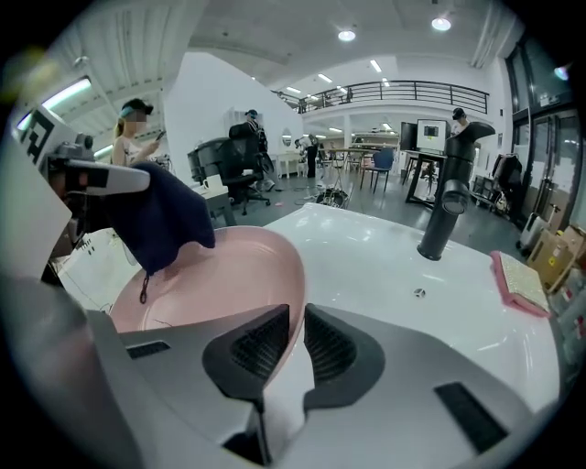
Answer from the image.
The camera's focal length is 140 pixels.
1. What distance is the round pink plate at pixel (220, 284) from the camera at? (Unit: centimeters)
15.6 cm
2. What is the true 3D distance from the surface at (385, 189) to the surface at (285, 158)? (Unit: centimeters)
284.1 cm
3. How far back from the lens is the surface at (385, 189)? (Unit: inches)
90.7 in
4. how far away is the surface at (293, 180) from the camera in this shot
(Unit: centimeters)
345.7 cm
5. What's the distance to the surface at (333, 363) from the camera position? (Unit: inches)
2.6 in
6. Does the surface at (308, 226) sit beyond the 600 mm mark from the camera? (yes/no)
no
